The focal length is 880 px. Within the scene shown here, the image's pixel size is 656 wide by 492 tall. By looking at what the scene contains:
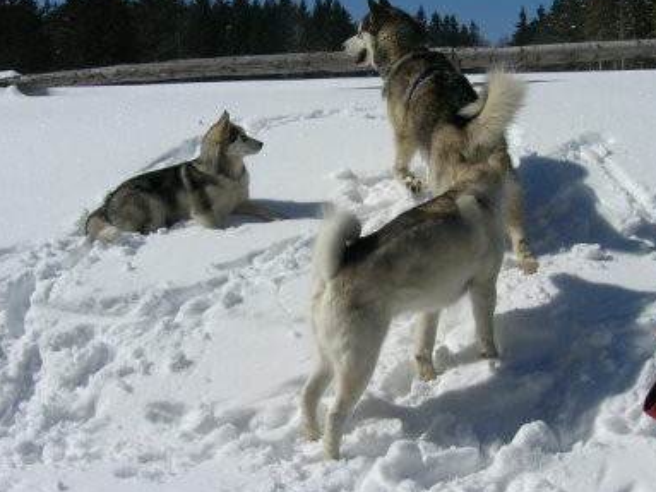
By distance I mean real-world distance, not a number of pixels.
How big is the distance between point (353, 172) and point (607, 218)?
112 inches

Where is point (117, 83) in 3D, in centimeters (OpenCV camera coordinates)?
(-439, -341, 1863)

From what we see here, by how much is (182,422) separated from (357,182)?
13.6 feet

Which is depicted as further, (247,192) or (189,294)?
(247,192)

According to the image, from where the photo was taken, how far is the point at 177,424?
5.26m

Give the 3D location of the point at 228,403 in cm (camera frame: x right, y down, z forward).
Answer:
(-60, 95, 539)

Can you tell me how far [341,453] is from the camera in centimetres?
479

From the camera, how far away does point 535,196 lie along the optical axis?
794cm

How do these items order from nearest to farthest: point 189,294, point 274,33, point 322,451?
point 322,451 < point 189,294 < point 274,33

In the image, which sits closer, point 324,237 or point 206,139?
point 324,237

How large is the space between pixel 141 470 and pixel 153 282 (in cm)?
251

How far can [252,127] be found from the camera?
442 inches

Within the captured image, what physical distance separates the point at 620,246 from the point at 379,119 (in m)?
4.67

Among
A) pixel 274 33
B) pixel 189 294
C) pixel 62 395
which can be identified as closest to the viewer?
pixel 62 395

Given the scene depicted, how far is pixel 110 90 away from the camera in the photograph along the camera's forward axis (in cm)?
1565

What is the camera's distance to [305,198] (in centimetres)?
908

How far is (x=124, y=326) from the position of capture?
6.40 meters

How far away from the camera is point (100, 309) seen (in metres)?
6.70

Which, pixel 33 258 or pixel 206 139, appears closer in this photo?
pixel 33 258

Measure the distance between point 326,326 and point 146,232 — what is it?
12.8 feet

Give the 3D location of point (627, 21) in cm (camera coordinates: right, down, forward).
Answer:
(2622, -1965, 7496)

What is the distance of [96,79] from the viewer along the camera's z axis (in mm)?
17973

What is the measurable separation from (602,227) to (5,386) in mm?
4640
